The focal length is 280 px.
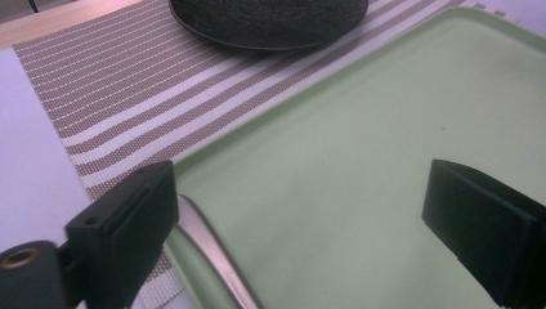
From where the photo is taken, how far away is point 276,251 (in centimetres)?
16.9

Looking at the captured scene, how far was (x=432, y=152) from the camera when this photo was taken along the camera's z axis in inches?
8.24

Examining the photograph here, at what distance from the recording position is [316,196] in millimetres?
188

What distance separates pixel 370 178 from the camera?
0.644ft

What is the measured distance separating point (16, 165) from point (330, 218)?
0.738ft

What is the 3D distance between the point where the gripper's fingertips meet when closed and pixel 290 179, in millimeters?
82

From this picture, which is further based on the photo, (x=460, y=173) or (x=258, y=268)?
(x=258, y=268)

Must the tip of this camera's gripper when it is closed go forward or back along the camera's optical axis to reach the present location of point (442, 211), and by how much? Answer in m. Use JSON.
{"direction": "back", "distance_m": 0.028}

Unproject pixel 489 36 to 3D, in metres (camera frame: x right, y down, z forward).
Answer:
(0.228, -0.124, 0.291)

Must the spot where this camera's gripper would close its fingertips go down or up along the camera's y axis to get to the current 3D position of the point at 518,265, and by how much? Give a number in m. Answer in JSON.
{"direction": "down", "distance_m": 0.018}

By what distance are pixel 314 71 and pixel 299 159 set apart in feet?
0.33

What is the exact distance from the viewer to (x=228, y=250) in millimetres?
169

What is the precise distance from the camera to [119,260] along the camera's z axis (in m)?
0.06

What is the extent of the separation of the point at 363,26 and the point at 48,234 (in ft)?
1.07

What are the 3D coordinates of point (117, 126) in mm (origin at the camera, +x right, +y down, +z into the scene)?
(-123, -22, 220)

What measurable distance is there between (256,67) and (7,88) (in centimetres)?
21.9

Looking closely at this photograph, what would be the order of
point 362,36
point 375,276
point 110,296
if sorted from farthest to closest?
point 362,36 → point 375,276 → point 110,296

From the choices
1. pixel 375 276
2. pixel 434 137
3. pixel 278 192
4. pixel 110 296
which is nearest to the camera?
pixel 110 296

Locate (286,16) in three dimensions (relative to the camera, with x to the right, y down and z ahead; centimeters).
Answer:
(1.4, -14.5, 29.2)

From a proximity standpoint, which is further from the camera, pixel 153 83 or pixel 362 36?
pixel 362 36

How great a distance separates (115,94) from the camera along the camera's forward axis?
239mm

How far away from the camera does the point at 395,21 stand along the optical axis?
0.31m

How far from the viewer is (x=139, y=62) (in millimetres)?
263

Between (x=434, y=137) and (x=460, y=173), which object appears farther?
(x=434, y=137)

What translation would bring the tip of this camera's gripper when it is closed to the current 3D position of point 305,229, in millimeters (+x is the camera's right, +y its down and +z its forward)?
(11, 40, 63)

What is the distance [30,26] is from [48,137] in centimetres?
20.9

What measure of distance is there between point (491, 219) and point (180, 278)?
0.15m
